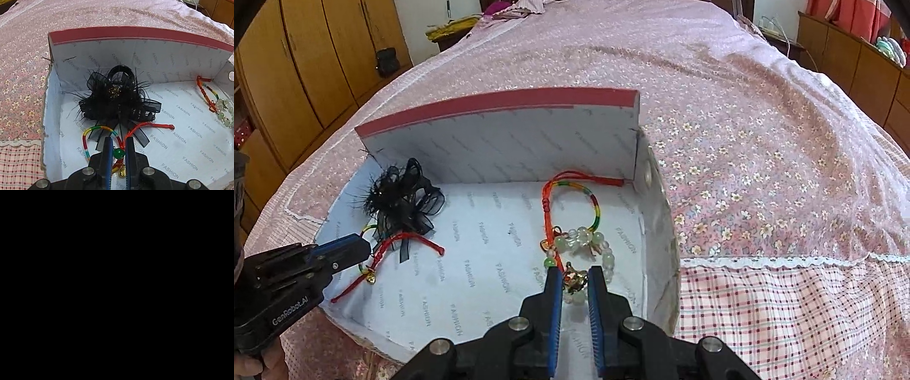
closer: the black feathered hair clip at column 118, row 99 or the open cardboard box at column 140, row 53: black feathered hair clip
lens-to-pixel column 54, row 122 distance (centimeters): 13.2
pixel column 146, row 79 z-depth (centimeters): 21.0
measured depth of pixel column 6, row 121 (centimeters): 14.7
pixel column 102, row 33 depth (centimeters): 14.4
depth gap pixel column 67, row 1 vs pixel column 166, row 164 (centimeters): 57.3
